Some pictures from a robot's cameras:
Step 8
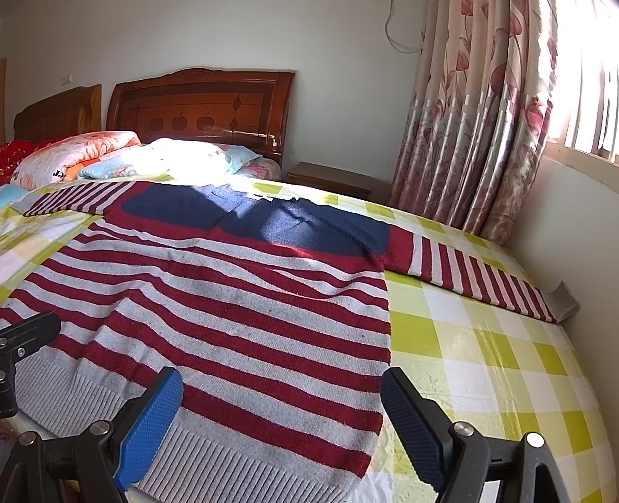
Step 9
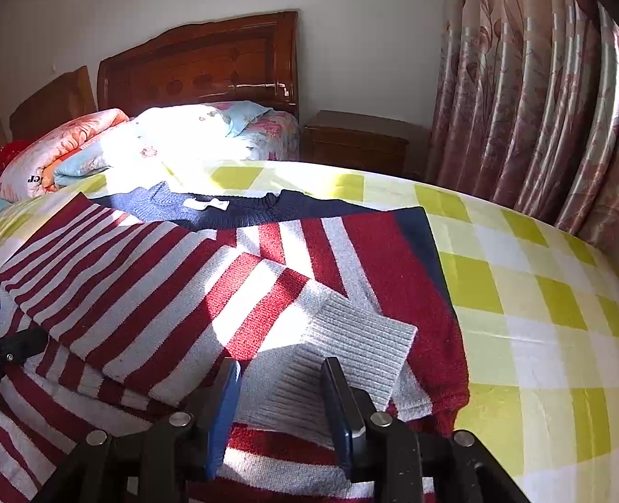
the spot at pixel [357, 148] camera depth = 1.219 m
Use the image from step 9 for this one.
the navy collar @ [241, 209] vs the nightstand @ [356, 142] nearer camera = The navy collar
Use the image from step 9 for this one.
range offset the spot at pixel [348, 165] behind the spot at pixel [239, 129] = 0.182 m
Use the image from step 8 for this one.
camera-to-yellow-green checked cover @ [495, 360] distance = 0.238 m
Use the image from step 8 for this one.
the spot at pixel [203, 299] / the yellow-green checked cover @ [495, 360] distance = 0.302 m
